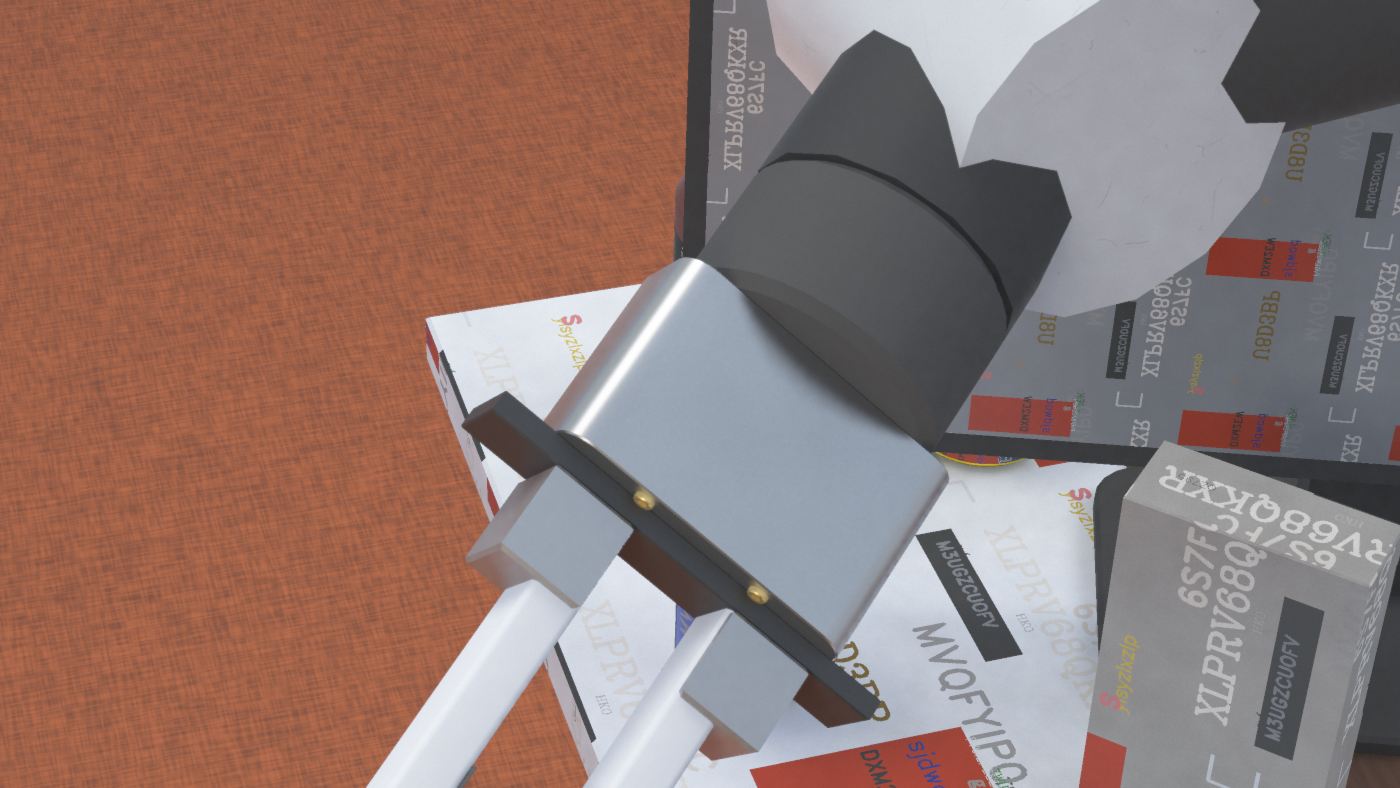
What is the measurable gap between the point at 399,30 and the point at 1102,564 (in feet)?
7.379

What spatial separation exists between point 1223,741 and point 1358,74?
0.455 meters

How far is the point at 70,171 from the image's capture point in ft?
10.325

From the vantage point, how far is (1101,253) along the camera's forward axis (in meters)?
0.707

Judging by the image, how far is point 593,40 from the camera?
3393mm

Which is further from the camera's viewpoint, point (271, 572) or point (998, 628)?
point (271, 572)

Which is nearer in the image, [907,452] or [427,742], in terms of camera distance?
[427,742]

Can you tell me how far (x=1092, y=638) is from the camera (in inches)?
49.19

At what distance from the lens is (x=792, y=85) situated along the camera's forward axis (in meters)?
1.114

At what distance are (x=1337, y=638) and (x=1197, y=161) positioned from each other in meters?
0.383

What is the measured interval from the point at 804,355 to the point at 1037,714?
22.74 inches

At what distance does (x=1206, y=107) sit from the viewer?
69.3 cm

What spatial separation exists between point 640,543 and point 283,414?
220.9 centimetres

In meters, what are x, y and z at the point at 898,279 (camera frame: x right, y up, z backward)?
(0.045, 0.026, -0.657)

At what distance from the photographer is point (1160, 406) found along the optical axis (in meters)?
1.194

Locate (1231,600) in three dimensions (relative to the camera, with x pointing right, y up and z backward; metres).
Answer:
(0.193, -0.075, -1.056)

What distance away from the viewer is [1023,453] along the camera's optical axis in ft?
3.988

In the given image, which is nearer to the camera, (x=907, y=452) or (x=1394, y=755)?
(x=907, y=452)

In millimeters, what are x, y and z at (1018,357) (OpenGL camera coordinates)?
(130, 15, -1185)

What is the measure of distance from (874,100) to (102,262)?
7.970 ft

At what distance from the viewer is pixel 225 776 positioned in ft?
8.001

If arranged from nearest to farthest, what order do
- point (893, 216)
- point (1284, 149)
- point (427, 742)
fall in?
point (427, 742) → point (893, 216) → point (1284, 149)

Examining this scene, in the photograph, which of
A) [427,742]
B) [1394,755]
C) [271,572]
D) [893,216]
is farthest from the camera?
[271,572]
